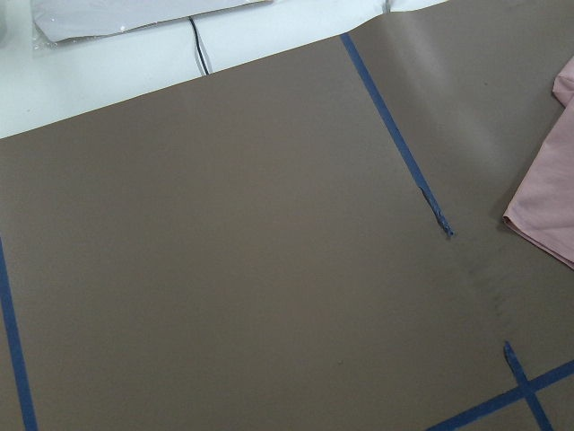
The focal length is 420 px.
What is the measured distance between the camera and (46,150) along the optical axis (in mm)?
419

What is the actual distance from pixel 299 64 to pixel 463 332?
32.0 centimetres

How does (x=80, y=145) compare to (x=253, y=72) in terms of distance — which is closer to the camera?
(x=80, y=145)

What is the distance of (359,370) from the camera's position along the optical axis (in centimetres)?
36.6

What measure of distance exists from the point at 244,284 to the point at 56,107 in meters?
0.37

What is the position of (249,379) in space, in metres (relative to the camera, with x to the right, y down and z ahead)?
(-0.033, 0.140, 0.361)

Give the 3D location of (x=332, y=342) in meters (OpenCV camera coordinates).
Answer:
(0.040, 0.111, 0.372)

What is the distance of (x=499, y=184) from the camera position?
0.42 m

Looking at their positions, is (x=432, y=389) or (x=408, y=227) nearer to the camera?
(x=432, y=389)

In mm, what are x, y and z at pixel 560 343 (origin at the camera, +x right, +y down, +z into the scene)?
(248, 114, 377)

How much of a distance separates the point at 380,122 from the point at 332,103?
55mm

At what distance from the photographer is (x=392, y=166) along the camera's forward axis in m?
0.42

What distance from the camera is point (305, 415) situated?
35.4cm

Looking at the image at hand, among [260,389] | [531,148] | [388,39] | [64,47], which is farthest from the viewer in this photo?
[64,47]

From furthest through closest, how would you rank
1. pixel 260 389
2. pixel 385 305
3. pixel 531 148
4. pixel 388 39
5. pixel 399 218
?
pixel 388 39 → pixel 531 148 → pixel 399 218 → pixel 385 305 → pixel 260 389

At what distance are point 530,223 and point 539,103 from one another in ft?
0.46

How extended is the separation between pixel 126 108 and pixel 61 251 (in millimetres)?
159

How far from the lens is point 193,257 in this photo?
0.39 meters

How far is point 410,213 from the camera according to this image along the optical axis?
0.41 metres

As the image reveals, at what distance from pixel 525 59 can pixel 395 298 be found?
0.32 m

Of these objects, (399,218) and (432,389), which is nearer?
(432,389)

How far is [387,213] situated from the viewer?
410 mm

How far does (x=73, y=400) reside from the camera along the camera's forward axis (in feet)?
1.16
